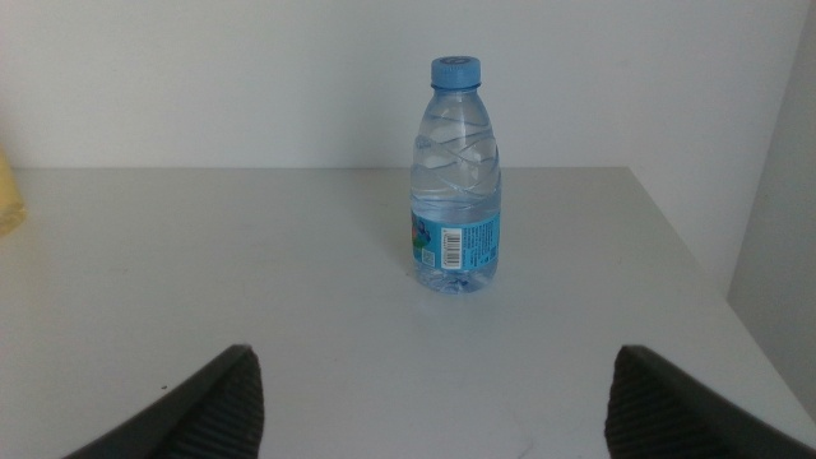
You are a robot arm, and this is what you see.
> How far must the fingertips go to be at the bottle located at (454, 170)?
25.9 centimeters
> How far must the fingertips go to be at the cap?
26.4 centimeters
> How far must the fingertips go to be at the label?
27.0 centimeters
